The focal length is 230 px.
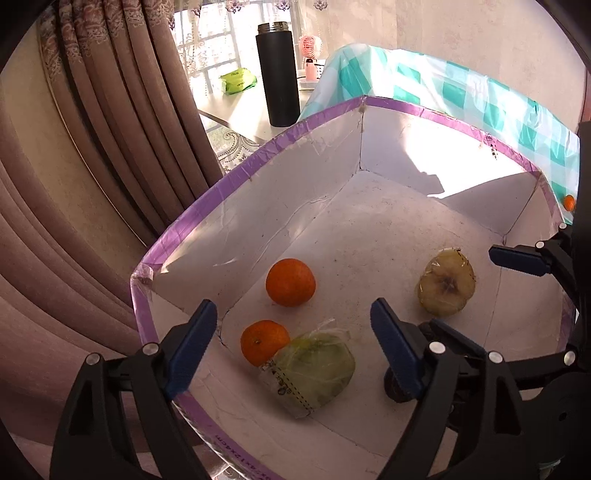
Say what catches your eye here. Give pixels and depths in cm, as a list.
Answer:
- black flask [277,74]: 32.4 cm
- wrapped green fruit [314,369]: 13.8 cm
- wrapped half apple [446,286]: 16.4 cm
- green pack [238,81]: 67.0 cm

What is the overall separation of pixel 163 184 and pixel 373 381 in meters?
0.703

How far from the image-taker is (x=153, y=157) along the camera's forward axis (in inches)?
20.81

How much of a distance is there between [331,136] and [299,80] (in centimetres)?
63.0

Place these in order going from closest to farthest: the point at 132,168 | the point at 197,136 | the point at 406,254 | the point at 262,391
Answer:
the point at 262,391, the point at 406,254, the point at 132,168, the point at 197,136

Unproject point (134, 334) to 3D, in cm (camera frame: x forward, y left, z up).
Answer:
(27.4, 25.5, -14.7)

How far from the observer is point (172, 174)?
0.600m

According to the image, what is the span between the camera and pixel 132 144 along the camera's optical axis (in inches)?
17.97

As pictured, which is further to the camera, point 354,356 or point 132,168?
point 132,168

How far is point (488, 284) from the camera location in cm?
18.4

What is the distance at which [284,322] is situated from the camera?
203mm

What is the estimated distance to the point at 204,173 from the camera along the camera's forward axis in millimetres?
703

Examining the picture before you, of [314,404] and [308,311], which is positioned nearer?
[314,404]

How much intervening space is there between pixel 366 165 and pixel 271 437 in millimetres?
327

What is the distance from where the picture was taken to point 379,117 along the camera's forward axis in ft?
0.781

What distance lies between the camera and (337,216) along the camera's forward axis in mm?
269

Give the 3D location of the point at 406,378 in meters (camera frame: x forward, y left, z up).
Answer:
(0.065, -0.040, -0.049)

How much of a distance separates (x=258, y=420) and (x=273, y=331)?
7.6 cm
